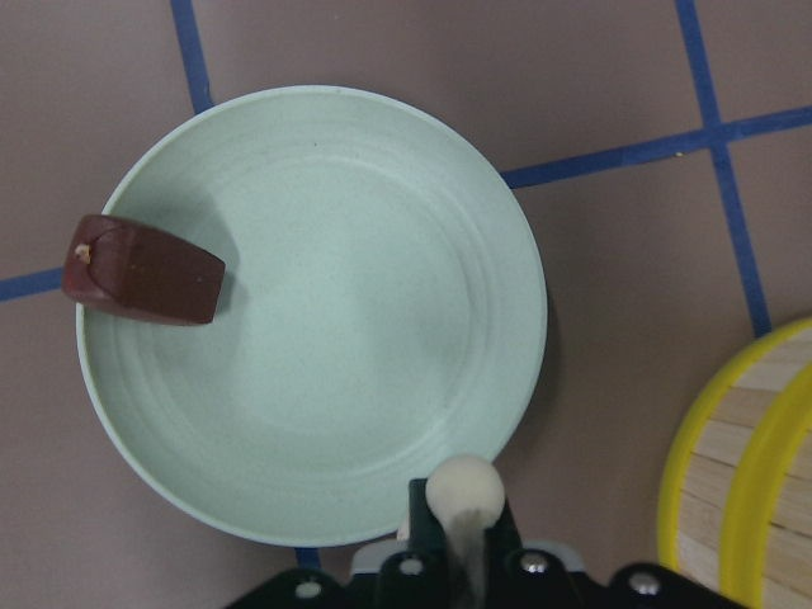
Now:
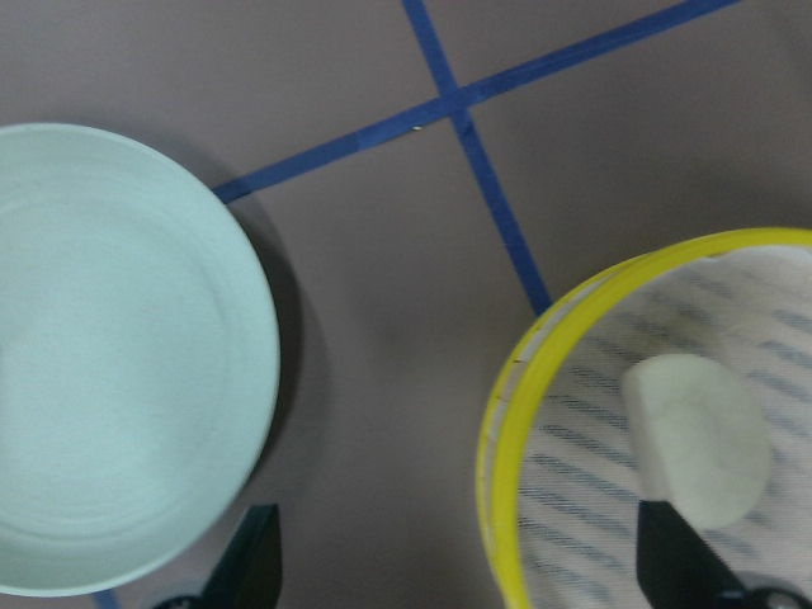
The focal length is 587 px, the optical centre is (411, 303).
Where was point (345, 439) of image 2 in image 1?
[566, 439]
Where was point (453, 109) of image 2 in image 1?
[714, 142]
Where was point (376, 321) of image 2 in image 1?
[612, 332]
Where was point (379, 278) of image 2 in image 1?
[621, 291]
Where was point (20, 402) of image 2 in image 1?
[263, 351]
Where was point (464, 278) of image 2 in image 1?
[701, 305]
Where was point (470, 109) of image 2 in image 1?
[729, 145]
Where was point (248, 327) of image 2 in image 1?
[502, 318]
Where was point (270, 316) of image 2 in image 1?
[535, 312]
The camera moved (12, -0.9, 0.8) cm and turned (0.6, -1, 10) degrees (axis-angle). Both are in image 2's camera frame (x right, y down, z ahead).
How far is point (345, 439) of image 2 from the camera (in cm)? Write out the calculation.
Same point in image 1: (566, 439)
Lens distortion: small
With the camera's turn undone = (566, 439) rotated by (-0.6, 1, -10) degrees = (599, 416)
Shift in x = 599 - 345 = 254 px
Pixels from centre = 599 - 411 = 188 px
Depth = (focal length × move right - pixels from centre × move ahead) / shift = (587 × 12 - 188 × 0.8) / 254 = (7044 - 150.4) / 254 = 6893.6 / 254 = 27.1 cm
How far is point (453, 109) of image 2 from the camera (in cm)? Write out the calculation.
Same point in image 1: (714, 142)
Lens distortion: small
With the camera's turn undone = (714, 142) rotated by (-0.6, 1, -10) degrees = (694, 96)
Shift in x = 694 - 453 = 241 px
Pixels from centre = 694 - 411 = 283 px
Depth = (focal length × move right - pixels from centre × move ahead) / shift = (587 × 12 - 283 × 0.8) / 241 = (7044 - 226.4) / 241 = 6817.6 / 241 = 28.3 cm
